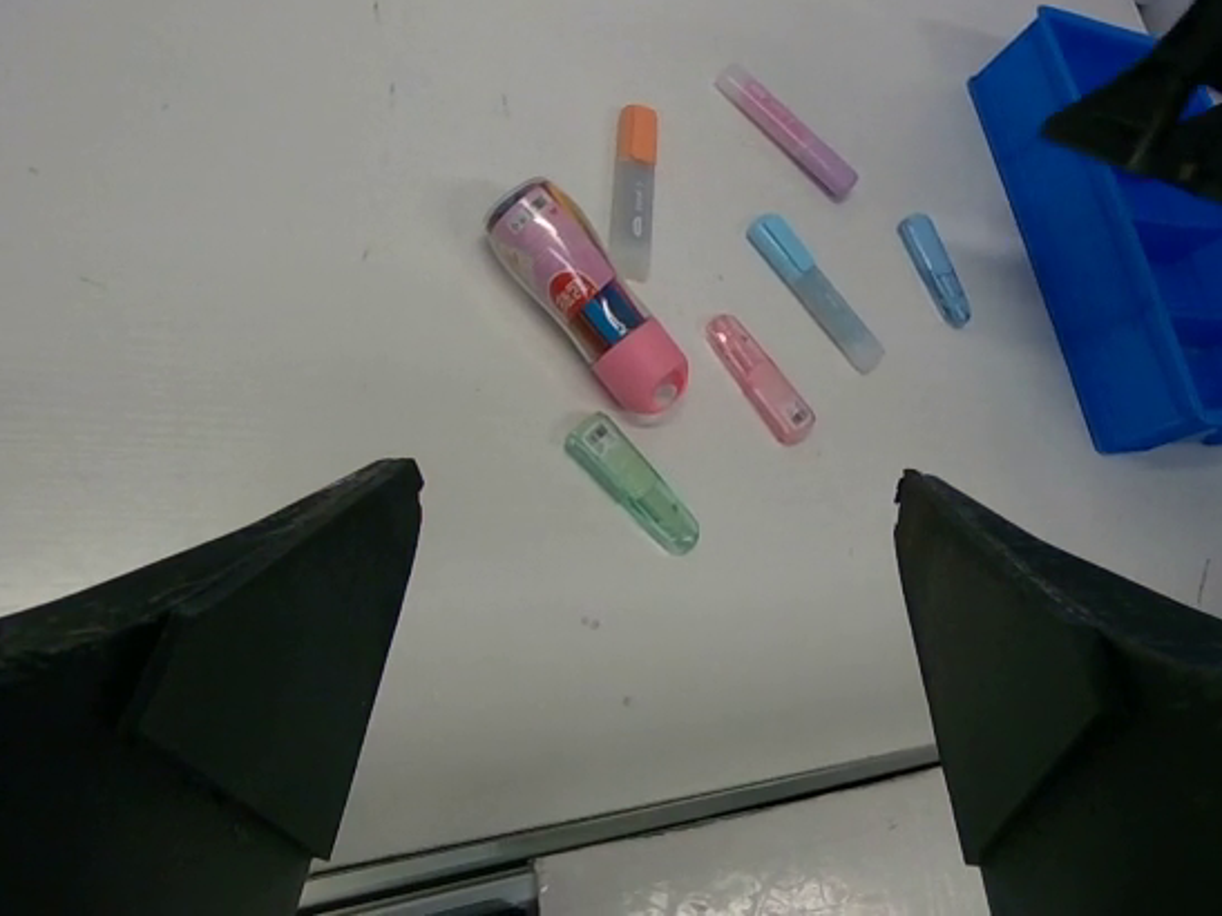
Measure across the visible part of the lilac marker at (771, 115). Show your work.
Actual span ≈ 11.5 cm
Opposite edges: (725, 72), (849, 188)
Span in pixels = √((849 - 725)² + (188 - 72)²) = 170 px
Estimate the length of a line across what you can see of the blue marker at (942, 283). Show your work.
Actual span ≈ 8.5 cm
Opposite edges: (909, 216), (963, 324)
Span in pixels = √((963 - 909)² + (324 - 216)²) = 121 px
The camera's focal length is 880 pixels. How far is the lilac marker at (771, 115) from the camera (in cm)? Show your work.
Depth = focal length × actual span / span in pixels = 880 × 11.5 / 170 = 59.5 cm
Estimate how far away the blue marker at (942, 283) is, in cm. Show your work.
Depth = focal length × actual span / span in pixels = 880 × 8.5 / 121 = 61.8 cm
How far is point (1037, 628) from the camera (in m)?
0.09
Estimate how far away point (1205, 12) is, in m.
0.42
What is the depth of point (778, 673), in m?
0.45
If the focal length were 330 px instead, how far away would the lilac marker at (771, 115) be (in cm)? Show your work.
Depth = focal length × actual span / span in pixels = 330 × 11.5 / 170 = 22.3 cm
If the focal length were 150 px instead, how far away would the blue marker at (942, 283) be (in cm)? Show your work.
Depth = focal length × actual span / span in pixels = 150 × 8.5 / 121 = 10.5 cm
